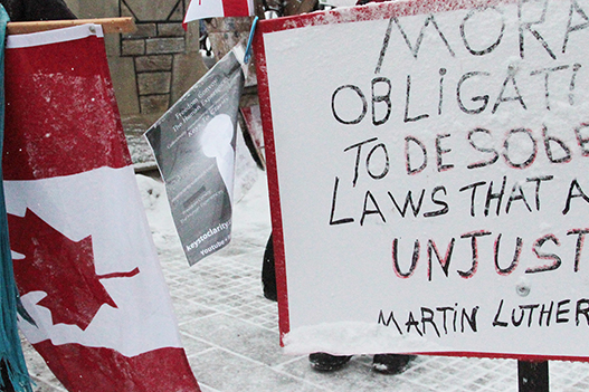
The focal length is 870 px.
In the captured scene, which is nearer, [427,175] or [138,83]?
[427,175]

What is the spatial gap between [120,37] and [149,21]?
308mm

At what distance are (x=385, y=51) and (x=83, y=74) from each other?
842 mm

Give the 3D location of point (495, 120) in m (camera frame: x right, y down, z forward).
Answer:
(0.44, -0.16, 1.88)

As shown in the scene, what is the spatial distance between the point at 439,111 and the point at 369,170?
0.22 metres

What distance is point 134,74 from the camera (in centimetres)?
750

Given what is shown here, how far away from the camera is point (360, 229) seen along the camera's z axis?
2046 mm

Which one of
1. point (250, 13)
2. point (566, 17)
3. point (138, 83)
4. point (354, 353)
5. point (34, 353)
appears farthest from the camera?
point (138, 83)

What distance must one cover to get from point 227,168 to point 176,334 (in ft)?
1.75

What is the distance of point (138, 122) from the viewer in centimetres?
759

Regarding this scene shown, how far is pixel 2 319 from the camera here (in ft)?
8.29

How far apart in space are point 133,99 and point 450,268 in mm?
5934

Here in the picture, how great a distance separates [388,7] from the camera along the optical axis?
1.95 m

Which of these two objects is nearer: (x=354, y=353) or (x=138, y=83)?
(x=354, y=353)

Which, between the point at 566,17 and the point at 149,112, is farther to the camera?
the point at 149,112

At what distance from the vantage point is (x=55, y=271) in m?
2.53

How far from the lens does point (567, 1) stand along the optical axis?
1.78 m

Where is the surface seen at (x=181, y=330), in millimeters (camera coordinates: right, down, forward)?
(-515, 611, 3979)

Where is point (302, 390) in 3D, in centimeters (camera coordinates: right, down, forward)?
(3, 73, 330)

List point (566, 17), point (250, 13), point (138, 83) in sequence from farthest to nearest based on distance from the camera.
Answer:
point (138, 83) → point (250, 13) → point (566, 17)

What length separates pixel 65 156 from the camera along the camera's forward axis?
93.8 inches

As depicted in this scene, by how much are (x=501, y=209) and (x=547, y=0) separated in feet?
1.49

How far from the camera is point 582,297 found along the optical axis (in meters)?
1.86
